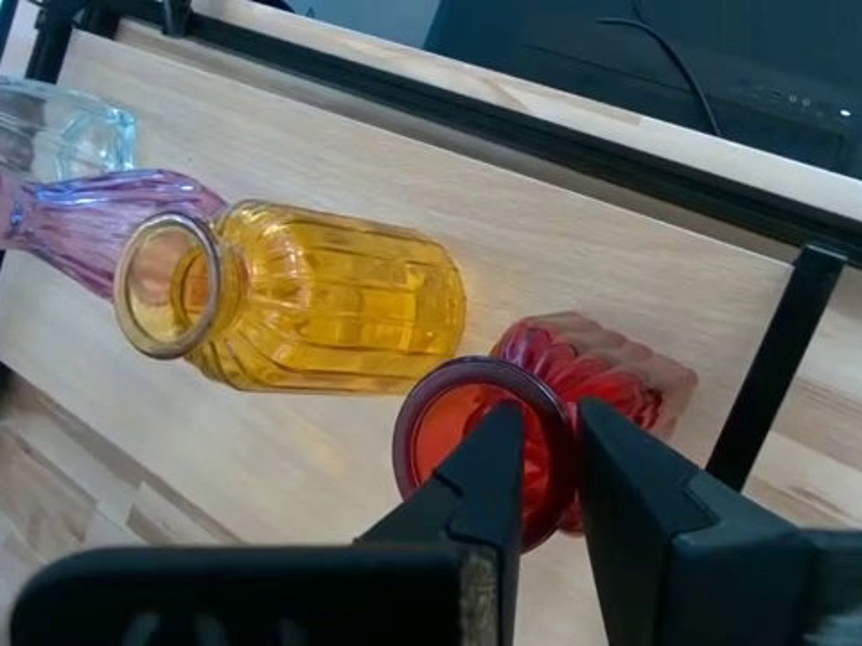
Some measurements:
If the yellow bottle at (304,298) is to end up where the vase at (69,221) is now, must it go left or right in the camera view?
Left
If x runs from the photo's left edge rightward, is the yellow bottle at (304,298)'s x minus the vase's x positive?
Yes
